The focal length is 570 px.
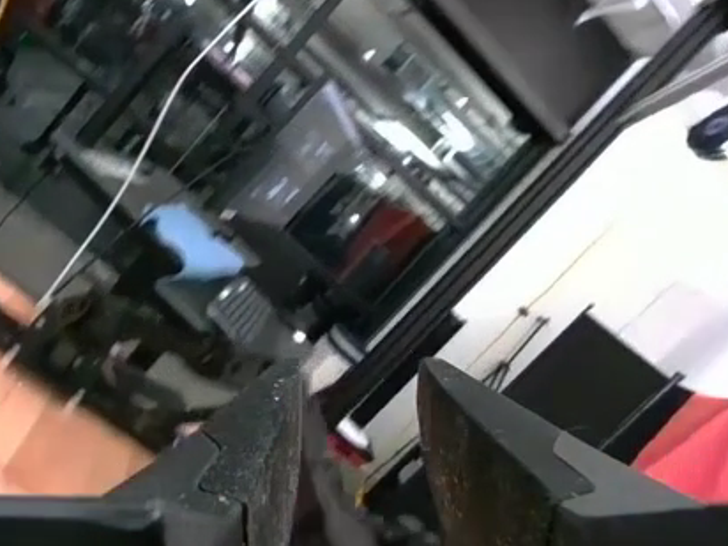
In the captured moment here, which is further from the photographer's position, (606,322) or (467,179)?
(467,179)

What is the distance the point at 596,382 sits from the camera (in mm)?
3081

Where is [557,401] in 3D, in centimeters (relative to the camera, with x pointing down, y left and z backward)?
(68.4, -101.2, -313.3)

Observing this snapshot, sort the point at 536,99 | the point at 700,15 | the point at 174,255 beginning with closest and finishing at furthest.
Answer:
the point at 700,15 → the point at 174,255 → the point at 536,99

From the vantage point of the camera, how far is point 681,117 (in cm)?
328.7

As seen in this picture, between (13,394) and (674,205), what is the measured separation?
3.45 metres

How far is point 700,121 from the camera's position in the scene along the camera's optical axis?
10.454 ft

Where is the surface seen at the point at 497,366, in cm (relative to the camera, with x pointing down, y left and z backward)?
(55.2, -77.2, -345.5)

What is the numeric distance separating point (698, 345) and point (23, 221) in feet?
12.07

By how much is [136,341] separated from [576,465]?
0.75 meters

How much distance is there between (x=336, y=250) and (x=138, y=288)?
8.544ft

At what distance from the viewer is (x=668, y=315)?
10.911ft

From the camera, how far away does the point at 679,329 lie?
10.689 ft

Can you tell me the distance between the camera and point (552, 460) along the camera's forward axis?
0.226 feet

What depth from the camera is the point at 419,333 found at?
844mm

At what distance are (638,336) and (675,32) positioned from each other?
9.203 ft

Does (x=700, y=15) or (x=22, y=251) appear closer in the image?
(x=700, y=15)

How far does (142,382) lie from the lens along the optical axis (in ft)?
3.02

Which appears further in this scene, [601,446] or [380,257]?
[380,257]

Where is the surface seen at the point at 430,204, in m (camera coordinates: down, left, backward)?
(-0.450, -0.421, -3.819)

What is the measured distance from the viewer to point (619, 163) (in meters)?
3.30

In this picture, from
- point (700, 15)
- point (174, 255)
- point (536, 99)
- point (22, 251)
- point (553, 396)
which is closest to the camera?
point (700, 15)

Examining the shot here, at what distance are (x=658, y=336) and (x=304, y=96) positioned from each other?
2838mm
